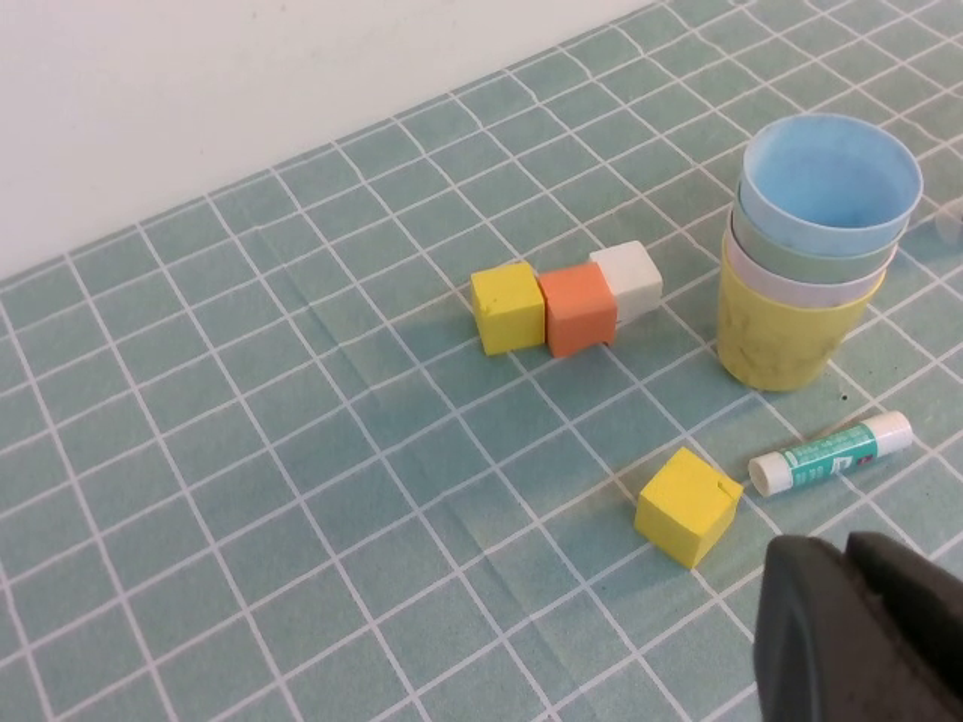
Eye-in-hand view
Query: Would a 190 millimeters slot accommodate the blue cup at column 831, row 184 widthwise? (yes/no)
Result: yes
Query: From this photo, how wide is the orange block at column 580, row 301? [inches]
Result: 1.5 inches
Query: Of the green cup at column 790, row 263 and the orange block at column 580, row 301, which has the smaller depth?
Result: the green cup
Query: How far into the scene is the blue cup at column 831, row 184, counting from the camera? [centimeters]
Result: 44.0 centimeters
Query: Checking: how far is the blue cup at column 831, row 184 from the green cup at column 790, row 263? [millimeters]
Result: 57 millimeters
